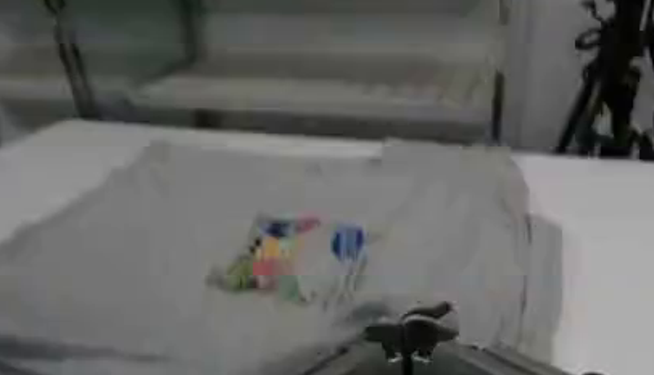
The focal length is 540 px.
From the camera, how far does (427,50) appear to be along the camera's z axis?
1425 millimetres

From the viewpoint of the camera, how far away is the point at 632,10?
1.007 m

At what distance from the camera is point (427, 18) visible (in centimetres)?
139.5

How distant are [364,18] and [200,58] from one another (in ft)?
1.756

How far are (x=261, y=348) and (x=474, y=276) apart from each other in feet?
0.684

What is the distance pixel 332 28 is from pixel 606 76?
755 mm

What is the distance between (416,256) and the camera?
21.29 inches

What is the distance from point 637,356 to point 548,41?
1.166 meters

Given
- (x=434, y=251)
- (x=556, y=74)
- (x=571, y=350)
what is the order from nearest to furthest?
(x=571, y=350) → (x=434, y=251) → (x=556, y=74)

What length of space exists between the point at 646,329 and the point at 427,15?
1133 millimetres

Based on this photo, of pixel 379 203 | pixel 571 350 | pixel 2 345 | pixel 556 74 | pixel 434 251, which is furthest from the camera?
pixel 556 74

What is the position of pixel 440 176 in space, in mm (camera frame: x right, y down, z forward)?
(152, -15, 702)

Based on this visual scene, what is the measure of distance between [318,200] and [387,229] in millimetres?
120

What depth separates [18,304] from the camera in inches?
20.41

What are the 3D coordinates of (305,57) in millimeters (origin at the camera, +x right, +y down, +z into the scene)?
(-57, -371, 1573)

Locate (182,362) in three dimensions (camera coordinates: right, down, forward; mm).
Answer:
(-113, 139, 429)

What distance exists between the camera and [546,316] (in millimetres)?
435

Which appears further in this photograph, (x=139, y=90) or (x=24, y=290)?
(x=139, y=90)

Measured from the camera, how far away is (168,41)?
61.94 inches

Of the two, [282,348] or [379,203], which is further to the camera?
[379,203]

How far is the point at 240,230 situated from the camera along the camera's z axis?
62.1 centimetres

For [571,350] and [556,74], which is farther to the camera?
[556,74]

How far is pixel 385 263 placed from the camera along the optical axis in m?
0.532
